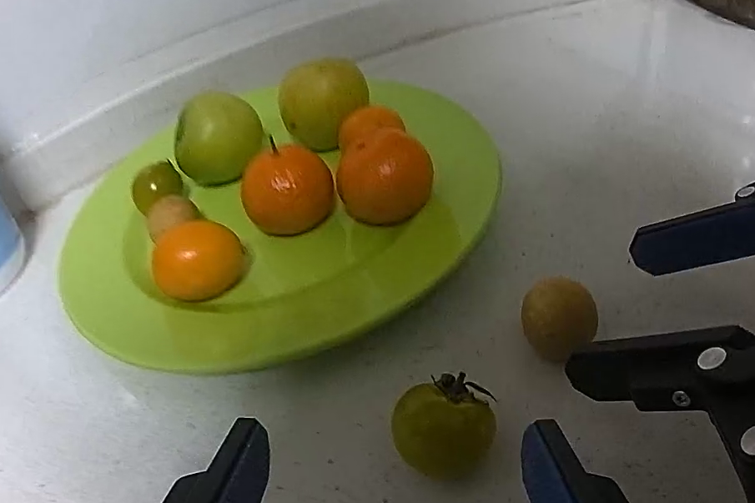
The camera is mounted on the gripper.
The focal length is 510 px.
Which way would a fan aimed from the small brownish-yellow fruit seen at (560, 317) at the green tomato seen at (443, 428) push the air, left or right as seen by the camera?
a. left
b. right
a
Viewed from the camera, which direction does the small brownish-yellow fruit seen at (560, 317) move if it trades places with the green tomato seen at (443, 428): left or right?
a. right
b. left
b
